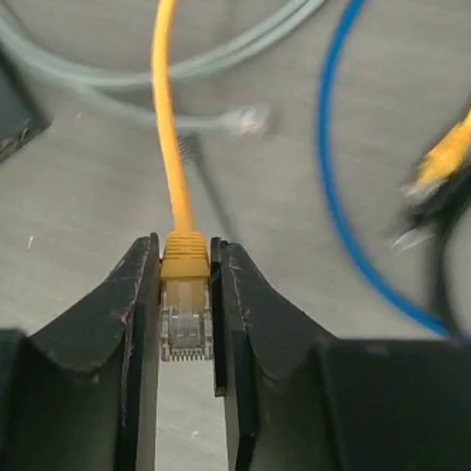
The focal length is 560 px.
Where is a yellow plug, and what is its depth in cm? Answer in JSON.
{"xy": [187, 333], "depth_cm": 13.4}
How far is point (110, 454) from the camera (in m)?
0.061
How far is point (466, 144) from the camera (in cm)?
27.2
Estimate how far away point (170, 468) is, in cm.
29.6
